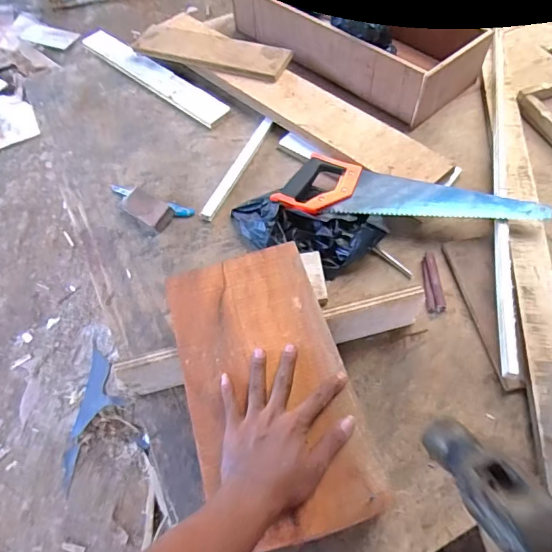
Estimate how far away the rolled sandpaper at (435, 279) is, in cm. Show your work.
Edges: (425, 252), (437, 313)
True size ~ 9.9 cm
Size in the image = sqrt((437 - 425)**2 + (313 - 252)**2) = 62 px
Focal length ~ 460 px
Depth = focal length * true size / size in the image = 460 * 9.9 / 62 = 73.5 cm
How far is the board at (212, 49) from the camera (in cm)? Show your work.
Edges: (139, 36), (286, 67)
True size ~ 33.0 cm
Size in the image = sqrt((286 - 139)**2 + (67 - 36)**2) = 150 px
Depth = focal length * true size / size in the image = 460 * 33.0 / 150 = 101.2 cm
